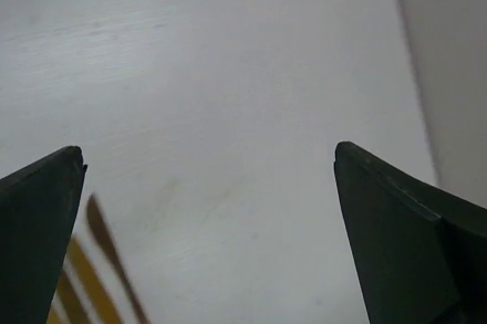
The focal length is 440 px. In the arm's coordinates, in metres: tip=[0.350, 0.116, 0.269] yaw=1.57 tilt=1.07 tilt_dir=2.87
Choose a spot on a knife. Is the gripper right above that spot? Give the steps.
Knife: at (100, 298)
Where the gripper would land: (94, 156)
Offset right in the image ≈ 0.007 m
Offset up in the image ≈ -0.117 m
Image right, in the arm's axes = (cos(yaw), sin(yaw)) = (cos(1.57), sin(1.57)) = (0.001, 1.000)
Image up, in the arm's axes = (-sin(yaw), cos(yaw)) = (-1.000, 0.001)
Move = offset right × image right + offset up × image up = 0.007 × (0.001, 1.000) + (-0.117) × (-1.000, 0.001) = (0.117, 0.007) m
Target = tip + move = (0.350, 0.116) + (0.117, 0.007) = (0.467, 0.123) m
Length of the move = √(0.117² + 0.007²) = 0.117 m
Lined up (within 0.02 m)? 0.117 ≥ 0.02, so no
